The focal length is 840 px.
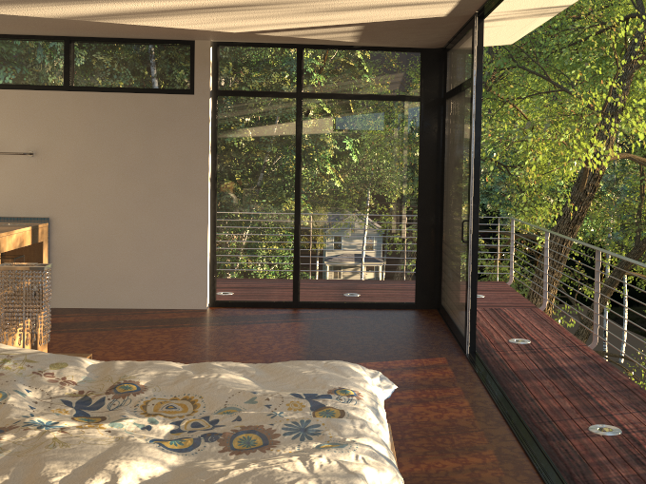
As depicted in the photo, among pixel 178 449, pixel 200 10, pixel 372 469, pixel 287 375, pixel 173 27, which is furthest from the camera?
pixel 173 27

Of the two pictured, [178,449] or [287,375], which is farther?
[287,375]

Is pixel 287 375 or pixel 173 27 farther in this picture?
pixel 173 27

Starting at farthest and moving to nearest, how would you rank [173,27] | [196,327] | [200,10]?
[196,327]
[173,27]
[200,10]

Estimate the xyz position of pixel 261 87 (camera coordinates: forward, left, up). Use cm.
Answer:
(788, 57, 144)

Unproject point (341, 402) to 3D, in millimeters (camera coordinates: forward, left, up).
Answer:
(2925, -64, -549)

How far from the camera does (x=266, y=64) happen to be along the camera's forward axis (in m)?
7.86

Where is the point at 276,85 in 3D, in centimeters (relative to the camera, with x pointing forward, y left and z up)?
(788, 43, 147)

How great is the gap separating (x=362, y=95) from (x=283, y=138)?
84 centimetres

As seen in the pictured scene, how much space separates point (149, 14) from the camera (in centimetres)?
456

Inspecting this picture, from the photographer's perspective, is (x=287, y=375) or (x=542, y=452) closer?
(x=287, y=375)

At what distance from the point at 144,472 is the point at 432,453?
2128 mm

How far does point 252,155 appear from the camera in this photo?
7.95 m

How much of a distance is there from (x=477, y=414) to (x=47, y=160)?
490cm

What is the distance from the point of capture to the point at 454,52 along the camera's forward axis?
7.05m

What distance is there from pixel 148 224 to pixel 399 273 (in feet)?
7.75

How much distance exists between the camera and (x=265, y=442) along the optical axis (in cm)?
260

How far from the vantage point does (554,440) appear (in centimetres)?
429

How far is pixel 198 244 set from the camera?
7934 mm

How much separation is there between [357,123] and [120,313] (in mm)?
2748

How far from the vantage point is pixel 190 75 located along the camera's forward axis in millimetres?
7852

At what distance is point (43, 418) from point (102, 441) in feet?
1.19

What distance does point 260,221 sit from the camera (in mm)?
8007
